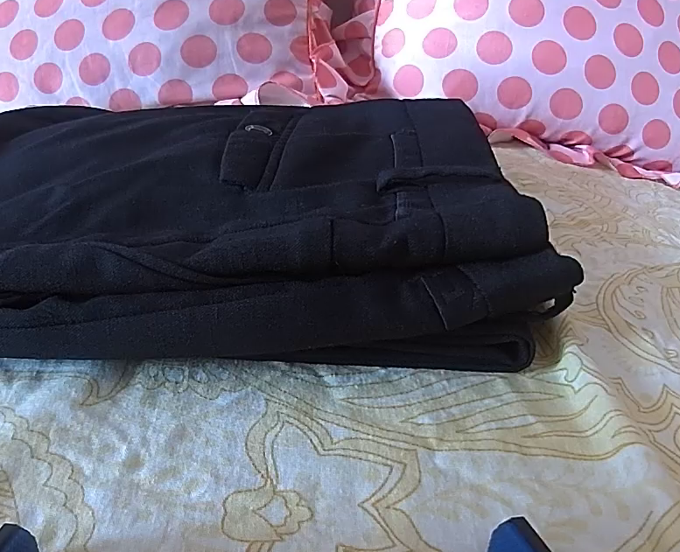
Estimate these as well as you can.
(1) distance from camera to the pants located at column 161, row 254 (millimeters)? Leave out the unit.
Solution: 144
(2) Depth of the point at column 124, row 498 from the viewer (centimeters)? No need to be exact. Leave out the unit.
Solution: 11
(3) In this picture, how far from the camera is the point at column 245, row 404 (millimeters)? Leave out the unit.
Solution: 143
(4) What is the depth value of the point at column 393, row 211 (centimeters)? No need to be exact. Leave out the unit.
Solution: 18
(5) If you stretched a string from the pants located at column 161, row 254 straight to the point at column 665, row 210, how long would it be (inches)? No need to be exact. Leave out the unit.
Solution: 13
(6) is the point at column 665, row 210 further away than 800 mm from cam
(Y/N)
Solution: N
